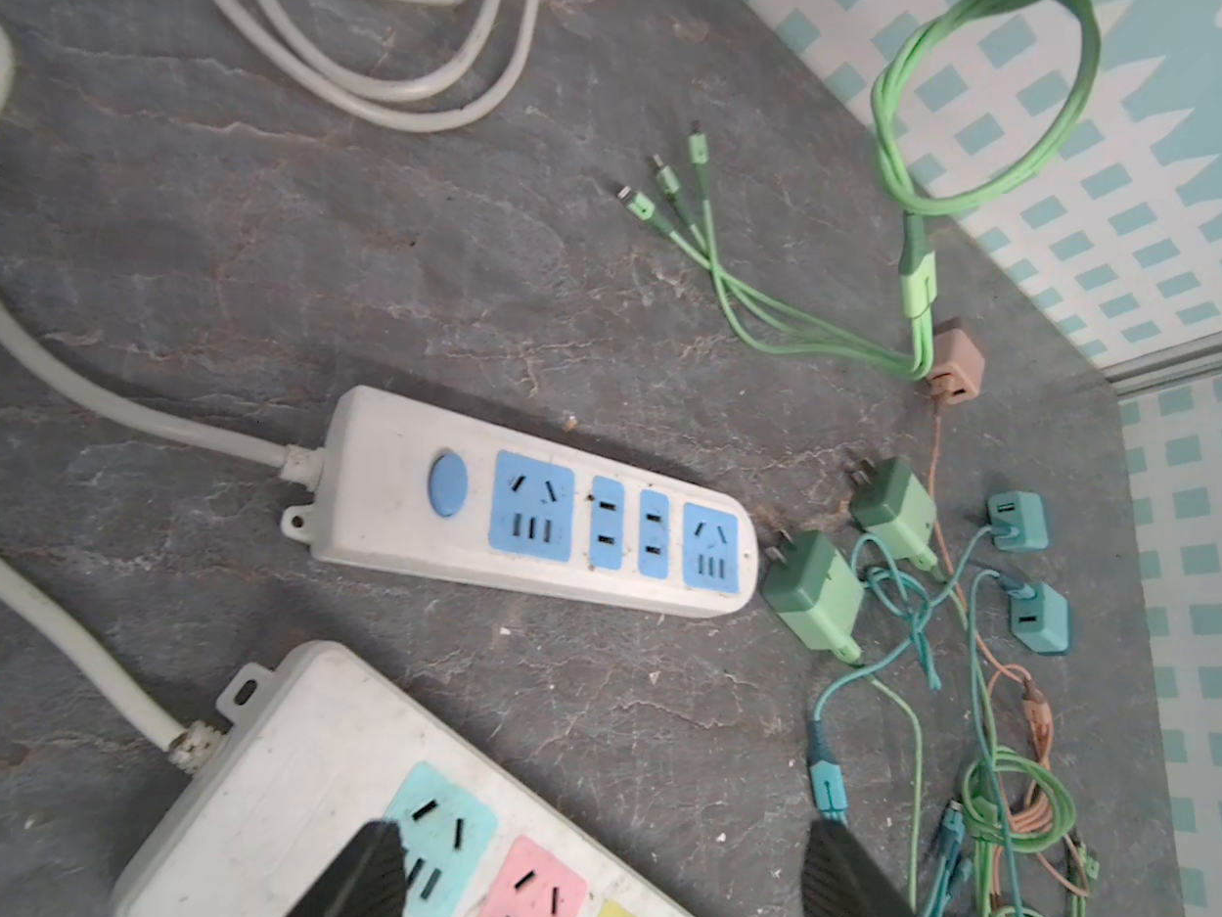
The width of the small power strip at pixel x=451, y=496 is 5 cm.
For the small power strip at pixel x=451, y=496 versus the teal plug at pixel x=1018, y=517, the deeper object is the teal plug.
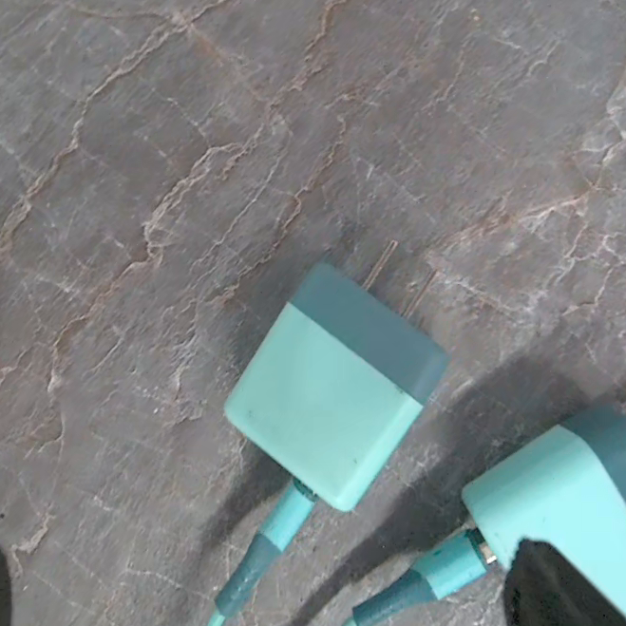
The width of the teal plug at pixel x=344, y=371 is 4 cm.
